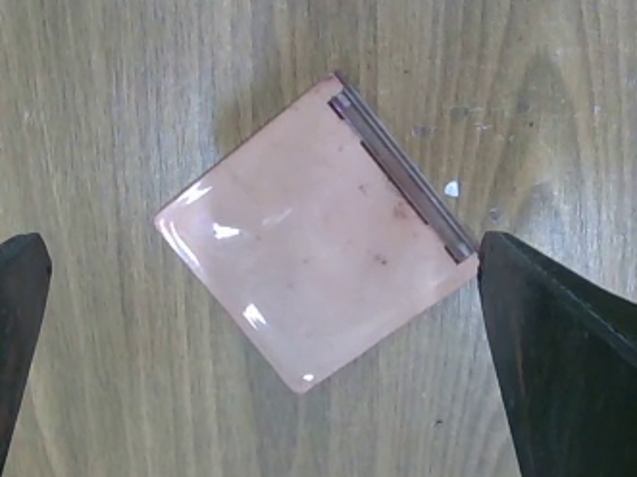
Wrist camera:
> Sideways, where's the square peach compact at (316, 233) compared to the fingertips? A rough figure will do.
Right: 14 mm
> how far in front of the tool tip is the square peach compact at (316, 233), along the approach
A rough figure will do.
35 mm
